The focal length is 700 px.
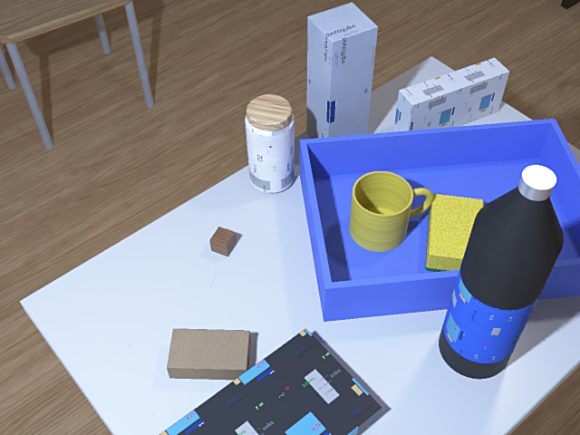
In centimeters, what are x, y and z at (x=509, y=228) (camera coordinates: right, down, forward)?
(20.8, 1.1, 66.4)

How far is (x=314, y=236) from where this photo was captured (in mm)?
916

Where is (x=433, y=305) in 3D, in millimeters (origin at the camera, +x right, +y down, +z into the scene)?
(185, 114, 904)

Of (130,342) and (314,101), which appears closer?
(130,342)

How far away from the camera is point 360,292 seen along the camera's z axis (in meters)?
0.860

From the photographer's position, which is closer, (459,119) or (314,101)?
(314,101)

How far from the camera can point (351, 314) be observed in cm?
89.8

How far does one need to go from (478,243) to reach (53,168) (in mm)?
1924

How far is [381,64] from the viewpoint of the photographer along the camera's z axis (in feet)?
8.781

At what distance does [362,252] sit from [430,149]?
19.9cm

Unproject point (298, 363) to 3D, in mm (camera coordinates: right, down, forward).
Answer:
(10, 173, 831)

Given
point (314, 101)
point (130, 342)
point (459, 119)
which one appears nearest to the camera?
point (130, 342)

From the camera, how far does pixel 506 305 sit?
0.725 meters

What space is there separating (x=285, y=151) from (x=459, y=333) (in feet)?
1.152

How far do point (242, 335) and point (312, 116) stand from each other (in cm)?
38.4

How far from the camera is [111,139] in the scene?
7.968 feet

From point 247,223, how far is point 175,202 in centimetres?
126.8

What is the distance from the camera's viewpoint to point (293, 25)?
2.842 m

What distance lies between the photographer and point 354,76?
0.991 m

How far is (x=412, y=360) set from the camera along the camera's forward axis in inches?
34.16

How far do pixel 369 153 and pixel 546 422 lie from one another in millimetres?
1081

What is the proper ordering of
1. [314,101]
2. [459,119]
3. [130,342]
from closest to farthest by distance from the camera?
[130,342] → [314,101] → [459,119]
